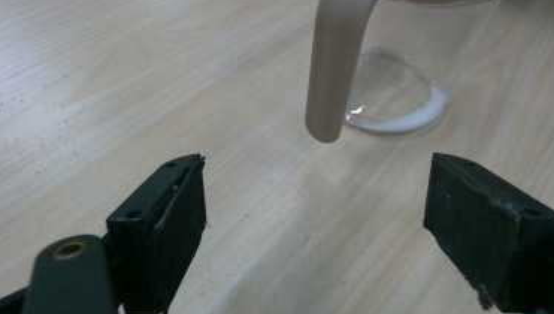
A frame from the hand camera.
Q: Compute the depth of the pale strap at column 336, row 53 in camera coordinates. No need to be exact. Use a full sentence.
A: The depth of the pale strap at column 336, row 53 is 4 in.
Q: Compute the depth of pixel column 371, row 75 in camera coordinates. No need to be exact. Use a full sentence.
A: The depth of pixel column 371, row 75 is 8 in.
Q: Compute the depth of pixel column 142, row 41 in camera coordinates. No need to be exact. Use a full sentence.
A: The depth of pixel column 142, row 41 is 9 in.
